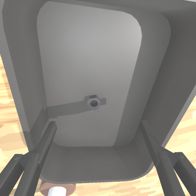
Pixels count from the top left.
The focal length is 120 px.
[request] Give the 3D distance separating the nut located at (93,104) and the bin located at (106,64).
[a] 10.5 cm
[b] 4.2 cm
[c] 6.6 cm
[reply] c
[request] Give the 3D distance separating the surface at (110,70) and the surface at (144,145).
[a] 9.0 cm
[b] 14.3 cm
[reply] b
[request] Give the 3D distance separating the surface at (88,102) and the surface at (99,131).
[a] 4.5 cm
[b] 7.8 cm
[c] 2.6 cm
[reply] b
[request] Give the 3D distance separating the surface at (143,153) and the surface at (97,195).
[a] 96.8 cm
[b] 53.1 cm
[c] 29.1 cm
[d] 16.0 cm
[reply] c
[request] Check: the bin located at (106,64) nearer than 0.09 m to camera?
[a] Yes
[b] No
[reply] b
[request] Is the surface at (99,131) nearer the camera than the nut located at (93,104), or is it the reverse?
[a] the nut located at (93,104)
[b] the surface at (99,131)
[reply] a
